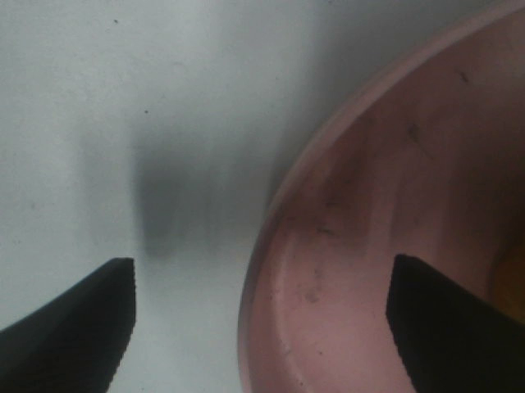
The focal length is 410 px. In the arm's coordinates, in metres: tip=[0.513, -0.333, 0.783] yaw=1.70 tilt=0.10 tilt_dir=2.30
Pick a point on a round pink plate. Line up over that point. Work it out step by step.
Round pink plate: pixel (385, 205)
Spot straight below the gripper: (263, 287)
Error right in the picture ≈ 0.034 m
Error up in the picture ≈ 0.025 m
Picture right, in the arm's axes = (cos(yaw), sin(yaw)) = (cos(1.70), sin(1.70)) = (-0.129, 0.992)
Picture up, in the arm's axes = (-sin(yaw), cos(yaw)) = (-0.992, -0.129)
Move = error right * picture right + error up * picture up = 0.034 * (-0.129, 0.992) + 0.025 * (-0.992, -0.129) = (-0.029, 0.031) m
Goal = tip + move = (0.513, -0.333) + (-0.029, 0.031) = (0.484, -0.302) m
Distance to move = sqrt((-0.029)^2 + 0.031^2) = 0.042 m
Already lined up (within 0.02 m)? 0.042 >= 0.02, so no
